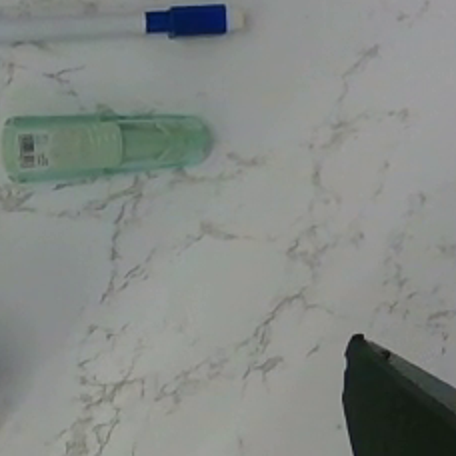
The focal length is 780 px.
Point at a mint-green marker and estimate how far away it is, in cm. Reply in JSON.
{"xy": [43, 147], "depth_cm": 31.6}
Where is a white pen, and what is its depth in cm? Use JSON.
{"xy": [185, 21], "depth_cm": 31.8}
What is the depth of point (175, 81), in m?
0.333
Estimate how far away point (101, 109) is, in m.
0.331
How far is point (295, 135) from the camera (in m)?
0.343
